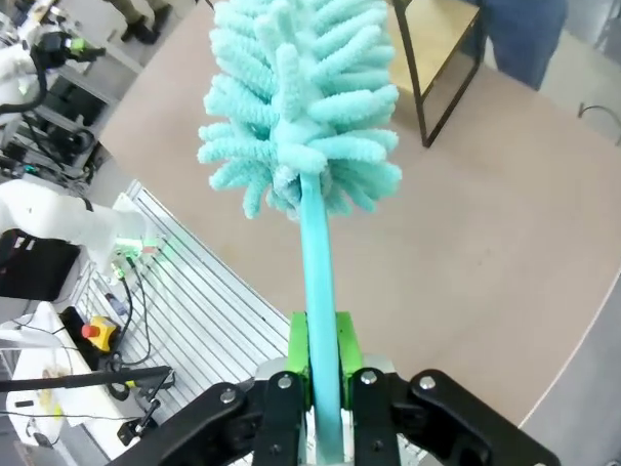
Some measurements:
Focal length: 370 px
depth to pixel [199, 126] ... 784 mm
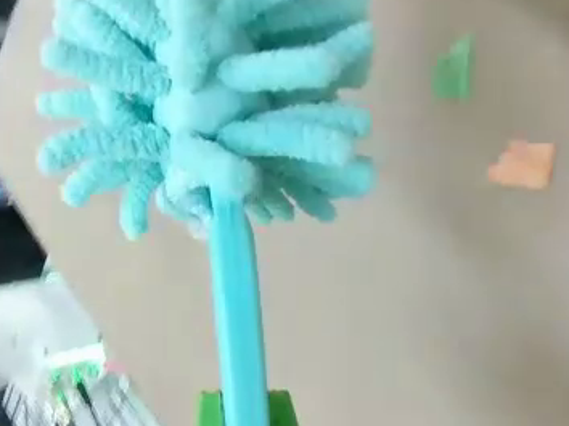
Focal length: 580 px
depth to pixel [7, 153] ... 630 mm
